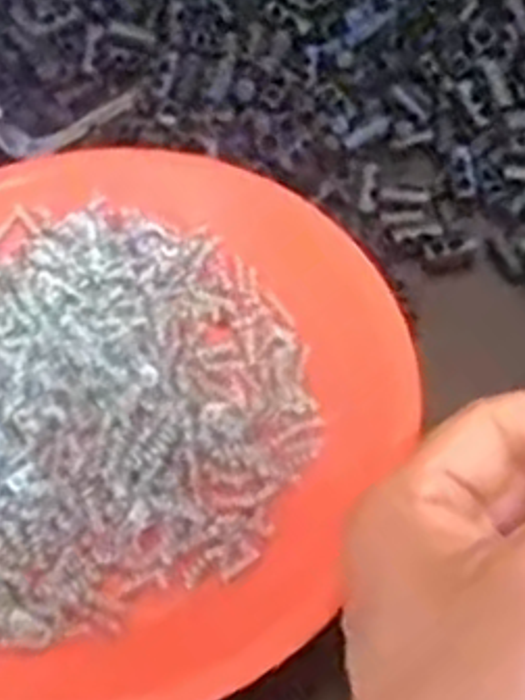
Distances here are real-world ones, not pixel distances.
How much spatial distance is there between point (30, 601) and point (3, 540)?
20 millimetres

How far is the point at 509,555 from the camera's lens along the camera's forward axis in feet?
0.991

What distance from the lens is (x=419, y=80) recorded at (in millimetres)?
474

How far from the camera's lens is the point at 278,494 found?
39.5 cm

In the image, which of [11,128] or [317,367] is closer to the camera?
[317,367]

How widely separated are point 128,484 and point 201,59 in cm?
16.7

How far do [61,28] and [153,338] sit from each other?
0.129m

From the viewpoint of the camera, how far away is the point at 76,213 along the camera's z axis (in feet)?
1.444

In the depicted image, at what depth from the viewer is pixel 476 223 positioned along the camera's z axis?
44.7 cm

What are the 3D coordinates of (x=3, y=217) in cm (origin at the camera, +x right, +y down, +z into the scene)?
(-8.9, -4.5, 43.8)

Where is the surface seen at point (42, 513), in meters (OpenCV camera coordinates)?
(-0.065, 0.048, 0.390)

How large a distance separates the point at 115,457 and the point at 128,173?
103 millimetres

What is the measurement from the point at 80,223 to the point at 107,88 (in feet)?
0.200

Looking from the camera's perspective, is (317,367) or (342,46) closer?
(317,367)

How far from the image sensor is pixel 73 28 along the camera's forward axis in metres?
0.466

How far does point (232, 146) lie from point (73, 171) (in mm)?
57

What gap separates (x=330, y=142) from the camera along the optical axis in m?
0.461

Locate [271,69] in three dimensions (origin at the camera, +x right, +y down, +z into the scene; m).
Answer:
(0.003, -0.104, 0.471)

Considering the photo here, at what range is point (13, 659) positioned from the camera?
364 millimetres

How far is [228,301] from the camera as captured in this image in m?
0.432
